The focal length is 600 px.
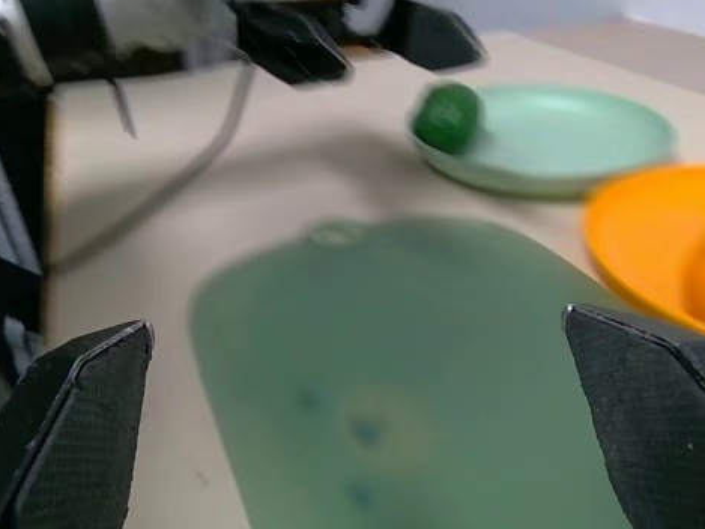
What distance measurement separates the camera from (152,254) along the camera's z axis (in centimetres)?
35.8

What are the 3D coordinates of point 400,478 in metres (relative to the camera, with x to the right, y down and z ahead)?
(0.018, 0.079, 0.216)

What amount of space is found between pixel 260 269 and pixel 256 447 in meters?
0.13

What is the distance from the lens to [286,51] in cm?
30.1

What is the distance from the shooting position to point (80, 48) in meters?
0.32

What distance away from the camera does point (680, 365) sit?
0.07m

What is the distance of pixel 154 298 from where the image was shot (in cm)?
31.9

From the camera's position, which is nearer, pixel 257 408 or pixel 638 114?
pixel 257 408

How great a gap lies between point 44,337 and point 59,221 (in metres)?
0.15

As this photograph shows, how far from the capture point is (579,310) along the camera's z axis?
9.9 cm

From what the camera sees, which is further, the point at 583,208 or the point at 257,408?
the point at 583,208

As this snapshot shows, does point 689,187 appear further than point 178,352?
Yes

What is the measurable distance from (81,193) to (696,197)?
43.5cm

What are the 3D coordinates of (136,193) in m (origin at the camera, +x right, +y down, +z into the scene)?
(-0.164, -0.054, 0.439)

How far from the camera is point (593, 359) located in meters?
0.10

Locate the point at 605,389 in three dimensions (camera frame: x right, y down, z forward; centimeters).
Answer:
(3.8, 1.9, 9.1)

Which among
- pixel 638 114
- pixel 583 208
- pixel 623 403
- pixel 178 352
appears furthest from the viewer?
pixel 638 114

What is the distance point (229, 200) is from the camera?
0.42 metres

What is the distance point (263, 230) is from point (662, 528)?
32.3 centimetres

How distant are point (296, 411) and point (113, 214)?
242mm

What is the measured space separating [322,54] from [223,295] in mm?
133

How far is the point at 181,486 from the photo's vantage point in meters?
0.21

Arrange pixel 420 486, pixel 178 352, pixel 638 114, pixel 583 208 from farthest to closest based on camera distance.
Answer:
1. pixel 638 114
2. pixel 583 208
3. pixel 178 352
4. pixel 420 486
